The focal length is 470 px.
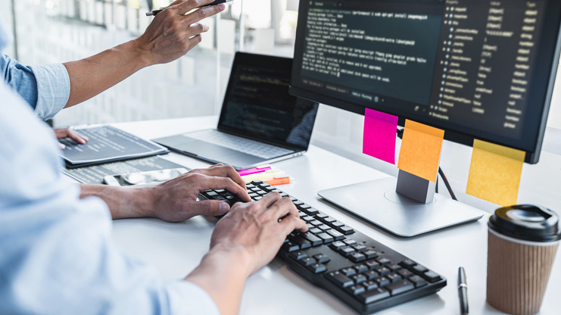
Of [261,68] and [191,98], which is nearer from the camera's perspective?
[261,68]

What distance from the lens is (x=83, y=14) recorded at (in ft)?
10.4

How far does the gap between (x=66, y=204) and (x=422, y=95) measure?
1.95 feet

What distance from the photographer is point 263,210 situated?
0.71 m

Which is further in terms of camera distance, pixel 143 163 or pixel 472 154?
pixel 143 163

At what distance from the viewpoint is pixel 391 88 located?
834mm

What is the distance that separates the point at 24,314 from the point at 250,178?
2.27 ft

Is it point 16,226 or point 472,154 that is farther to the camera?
point 472,154

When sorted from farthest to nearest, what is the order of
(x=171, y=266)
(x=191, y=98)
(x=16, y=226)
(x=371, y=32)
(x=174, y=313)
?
1. (x=191, y=98)
2. (x=371, y=32)
3. (x=171, y=266)
4. (x=174, y=313)
5. (x=16, y=226)

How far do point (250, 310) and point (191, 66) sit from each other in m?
2.23

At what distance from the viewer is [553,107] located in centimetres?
87

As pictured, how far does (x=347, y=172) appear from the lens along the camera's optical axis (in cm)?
111

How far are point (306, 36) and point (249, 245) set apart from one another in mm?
550

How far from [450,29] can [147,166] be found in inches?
27.4

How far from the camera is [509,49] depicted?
26.0 inches

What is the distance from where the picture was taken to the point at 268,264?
67 cm

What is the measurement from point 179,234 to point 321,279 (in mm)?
264

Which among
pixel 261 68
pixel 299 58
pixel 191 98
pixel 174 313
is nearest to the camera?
pixel 174 313

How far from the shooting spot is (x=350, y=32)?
0.91 m

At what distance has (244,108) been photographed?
1367 mm

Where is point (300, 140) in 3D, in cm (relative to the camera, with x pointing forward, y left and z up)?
(125, -5, 4)

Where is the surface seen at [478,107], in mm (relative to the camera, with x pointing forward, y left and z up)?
(701, -290, 73)

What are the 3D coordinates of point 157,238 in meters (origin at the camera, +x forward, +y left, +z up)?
(0.73, 0.19, -0.13)
